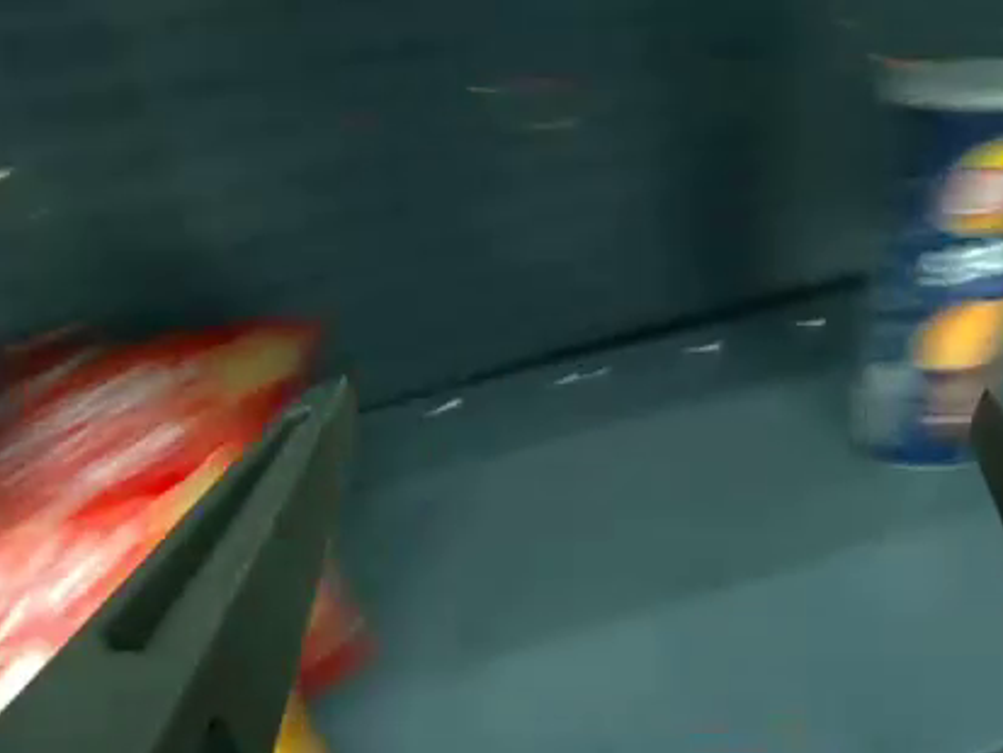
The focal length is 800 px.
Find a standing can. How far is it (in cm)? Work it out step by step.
Pixel: (965, 263)
Edges: (949, 464), (985, 60)
Apparent size = sqrt((985 - 949)**2 + (464 - 60)**2) = 406 px
True size ~ 20.4 cm
Depth = focal length * true size / apparent size = 800 * 20.4 / 406 = 40.2 cm
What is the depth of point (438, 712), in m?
0.349
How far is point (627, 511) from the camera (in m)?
0.444
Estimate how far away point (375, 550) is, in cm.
43.7
